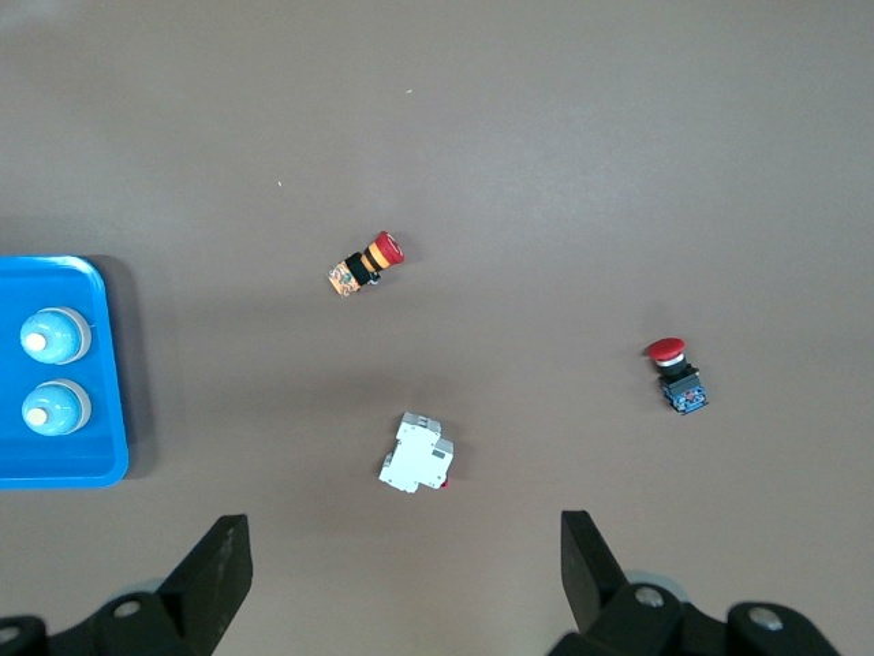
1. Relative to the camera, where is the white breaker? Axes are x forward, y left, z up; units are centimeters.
(57.5, 2.3, -13.5)
